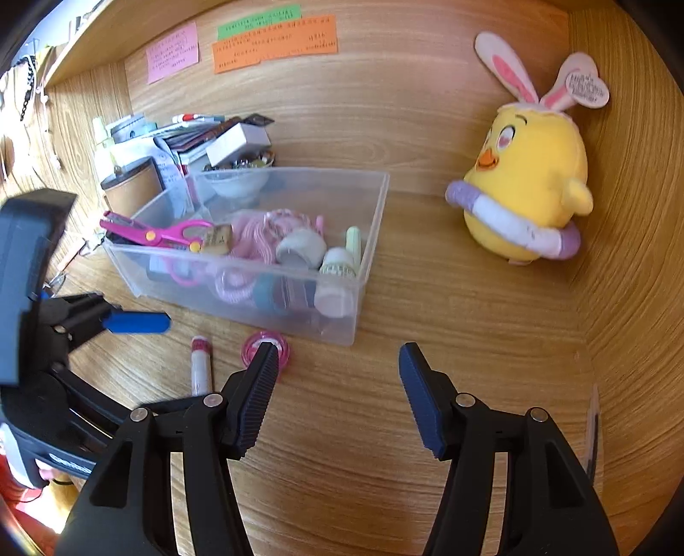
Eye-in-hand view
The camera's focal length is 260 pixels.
[request] Quick one: the yellow chick plush nearer the lens than pixel (x=141, y=167)? (Y/N)
[reply] Y
[request] does the brown round canister exceed 170 millimetres in distance from the camera
(Y/N)
[reply] Y
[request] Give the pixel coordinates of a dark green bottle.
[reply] not in view
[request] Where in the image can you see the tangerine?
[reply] tangerine not found
